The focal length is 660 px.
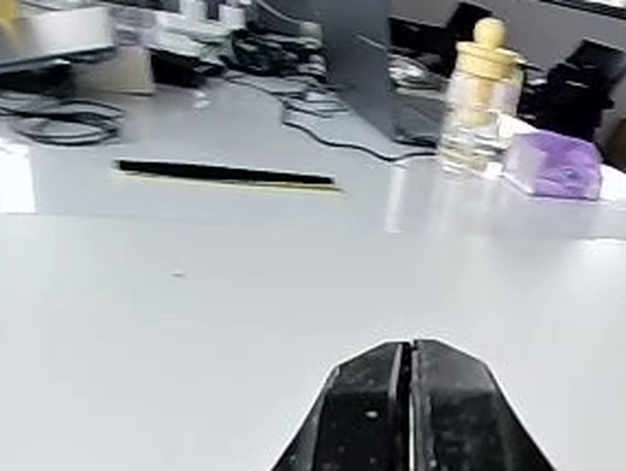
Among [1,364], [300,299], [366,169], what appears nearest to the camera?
[1,364]

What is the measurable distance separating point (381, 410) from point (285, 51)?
1.302 meters

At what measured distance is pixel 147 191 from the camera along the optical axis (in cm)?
63.1

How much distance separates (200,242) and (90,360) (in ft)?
0.605

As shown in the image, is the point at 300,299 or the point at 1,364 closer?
the point at 1,364

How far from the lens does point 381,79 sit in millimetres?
950

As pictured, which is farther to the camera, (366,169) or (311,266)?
(366,169)

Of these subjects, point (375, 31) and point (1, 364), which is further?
point (375, 31)

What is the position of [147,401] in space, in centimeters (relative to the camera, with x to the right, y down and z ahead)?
(-8.5, 8.7, 34.8)

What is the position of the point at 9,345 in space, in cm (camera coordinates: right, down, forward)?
(-16.3, 6.1, 37.9)

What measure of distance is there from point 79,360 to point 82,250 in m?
0.139

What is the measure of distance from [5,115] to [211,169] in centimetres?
23.0

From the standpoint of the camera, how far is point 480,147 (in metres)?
0.878

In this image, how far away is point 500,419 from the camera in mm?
69

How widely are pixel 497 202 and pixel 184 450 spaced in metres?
0.573

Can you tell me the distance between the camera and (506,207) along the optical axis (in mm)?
778

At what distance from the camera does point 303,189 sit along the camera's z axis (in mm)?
713

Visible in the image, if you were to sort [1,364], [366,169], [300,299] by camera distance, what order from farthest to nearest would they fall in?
1. [366,169]
2. [300,299]
3. [1,364]

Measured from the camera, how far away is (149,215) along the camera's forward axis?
0.582 meters

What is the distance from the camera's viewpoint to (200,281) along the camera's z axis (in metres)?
0.480

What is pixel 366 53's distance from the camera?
988mm

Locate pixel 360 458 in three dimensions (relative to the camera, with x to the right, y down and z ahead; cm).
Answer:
(0.5, 2.3, 6.5)

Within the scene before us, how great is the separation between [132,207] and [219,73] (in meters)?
0.645
